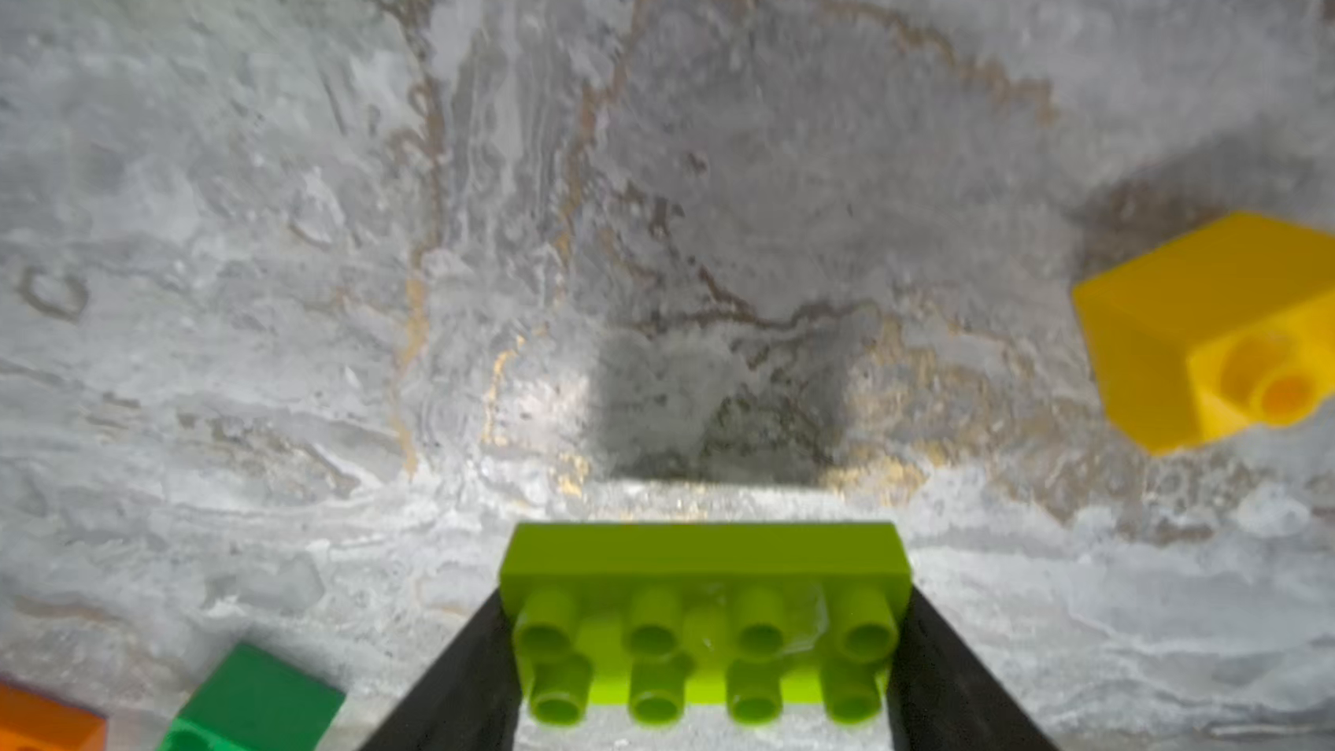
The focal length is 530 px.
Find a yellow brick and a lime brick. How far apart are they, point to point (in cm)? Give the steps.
Yellow brick: pixel (1270, 312), depth ≈ 7.6 cm
Lime brick: pixel (662, 616), depth ≈ 8.1 cm
Difference across the image ≈ 9.8 cm
Depth difference = 8.1 - 7.6 = 0.5 cm
Distance = √(difference across the image² + depth difference²) = √(9.8² + 0.5²) = 9.8 cm
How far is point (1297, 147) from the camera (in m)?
0.094
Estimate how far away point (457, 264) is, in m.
0.106
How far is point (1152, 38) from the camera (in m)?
0.089
